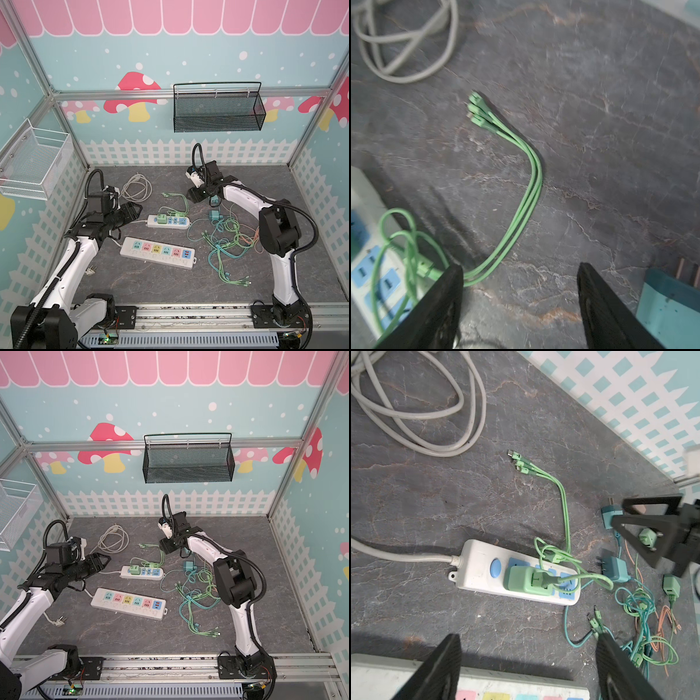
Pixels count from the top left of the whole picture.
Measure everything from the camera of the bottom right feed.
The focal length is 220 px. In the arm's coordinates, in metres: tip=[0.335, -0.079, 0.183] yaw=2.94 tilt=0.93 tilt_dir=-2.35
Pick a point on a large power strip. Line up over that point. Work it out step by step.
Large power strip: at (364, 685)
Spot straight below the gripper: (426, 612)
Gap right in the image ≈ -0.047 m
Gap up in the image ≈ -0.044 m
Image right, in the arm's axes = (cos(yaw), sin(yaw)) = (cos(2.94), sin(2.94)) = (-0.980, 0.200)
Image up, in the arm's axes = (-sin(yaw), cos(yaw)) = (-0.200, -0.980)
Move = gap right × image right + gap up × image up = -0.047 × (-0.980, 0.200) + (-0.044) × (-0.200, -0.980) = (0.055, 0.034) m
Target = tip + move = (0.335, -0.079) + (0.055, 0.034) = (0.390, -0.045) m
Distance to move = √(0.055² + 0.034²) = 0.065 m
Lined up before moving (within 0.02 m)? 0.065 ≥ 0.02, so no
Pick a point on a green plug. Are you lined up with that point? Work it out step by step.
Green plug: at (529, 582)
Spot straight below the gripper: (426, 612)
Gap right in the image ≈ 0.081 m
Gap up in the image ≈ 0.028 m
Image right, in the arm's axes = (cos(yaw), sin(yaw)) = (cos(2.94), sin(2.94)) = (-0.980, 0.200)
Image up, in the arm's axes = (-sin(yaw), cos(yaw)) = (-0.200, -0.980)
Move = gap right × image right + gap up × image up = 0.081 × (-0.980, 0.200) + 0.028 × (-0.200, -0.980) = (-0.085, -0.011) m
Target = tip + move = (0.335, -0.079) + (-0.085, -0.011) = (0.250, -0.090) m
Distance to move = √((-0.085)² + (-0.011)²) = 0.086 m
Lined up (within 0.02 m)? 0.086 ≥ 0.02, so no
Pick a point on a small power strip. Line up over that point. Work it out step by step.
Small power strip: at (473, 558)
Spot straight below the gripper: (426, 612)
Gap right in the image ≈ 0.036 m
Gap up in the image ≈ 0.053 m
Image right, in the arm's axes = (cos(yaw), sin(yaw)) = (cos(2.94), sin(2.94)) = (-0.980, 0.200)
Image up, in the arm's axes = (-sin(yaw), cos(yaw)) = (-0.200, -0.980)
Move = gap right × image right + gap up × image up = 0.036 × (-0.980, 0.200) + 0.053 × (-0.200, -0.980) = (-0.046, -0.045) m
Target = tip + move = (0.335, -0.079) + (-0.046, -0.045) = (0.289, -0.124) m
Distance to move = √((-0.046)² + (-0.045)²) = 0.064 m
Lined up before moving (within 0.02 m)? 0.064 ≥ 0.02, so no
